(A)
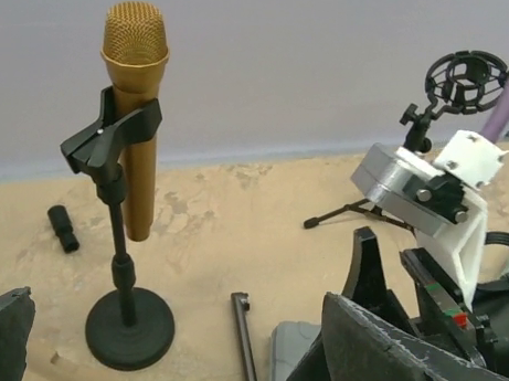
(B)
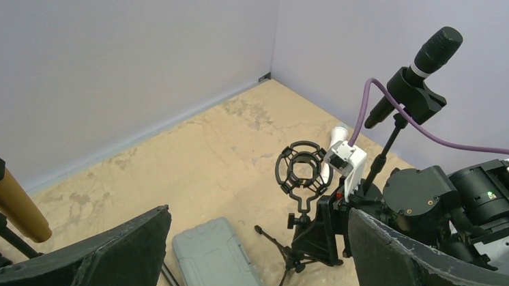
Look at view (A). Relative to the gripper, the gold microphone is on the left.
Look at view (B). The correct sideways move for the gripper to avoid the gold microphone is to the right.
